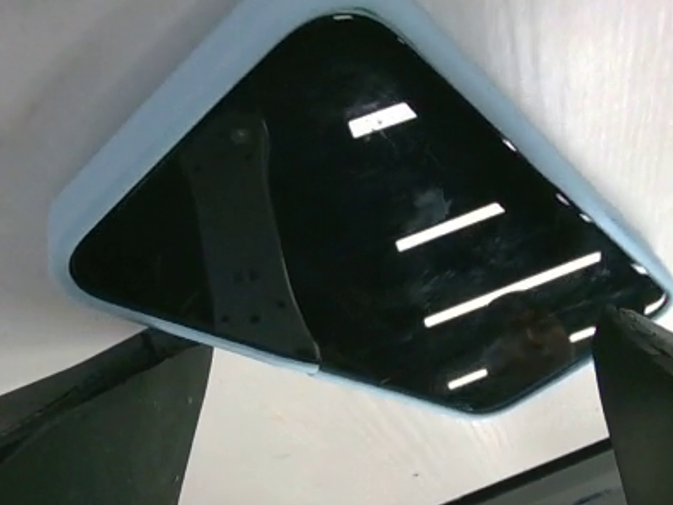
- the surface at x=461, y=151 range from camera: 124 mm
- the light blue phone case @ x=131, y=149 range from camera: 111 mm
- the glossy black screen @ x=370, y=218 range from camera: 132 mm
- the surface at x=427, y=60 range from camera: 107 mm
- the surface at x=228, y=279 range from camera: 134 mm
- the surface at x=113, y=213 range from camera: 116 mm
